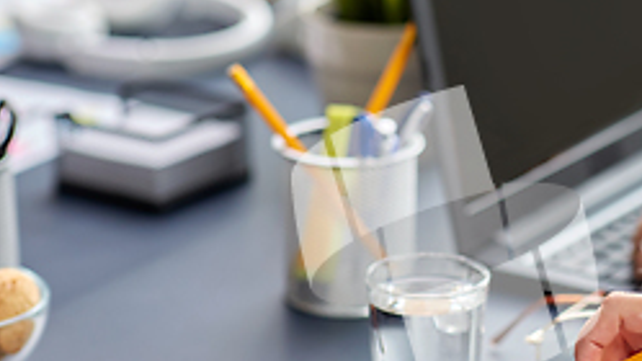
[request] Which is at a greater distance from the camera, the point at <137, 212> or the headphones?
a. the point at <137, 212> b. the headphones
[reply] b
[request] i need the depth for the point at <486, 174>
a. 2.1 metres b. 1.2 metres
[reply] b
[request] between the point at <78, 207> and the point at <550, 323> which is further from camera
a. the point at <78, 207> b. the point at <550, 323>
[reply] a
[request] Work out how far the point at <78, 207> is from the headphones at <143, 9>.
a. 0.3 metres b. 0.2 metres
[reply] a
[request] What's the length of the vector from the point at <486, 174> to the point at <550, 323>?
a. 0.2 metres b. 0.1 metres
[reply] b
